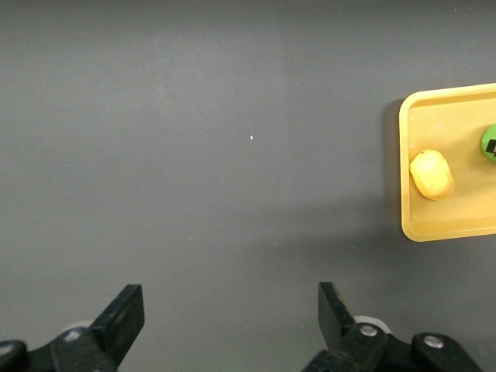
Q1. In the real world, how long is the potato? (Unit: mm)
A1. 92 mm

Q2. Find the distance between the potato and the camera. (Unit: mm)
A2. 506 mm

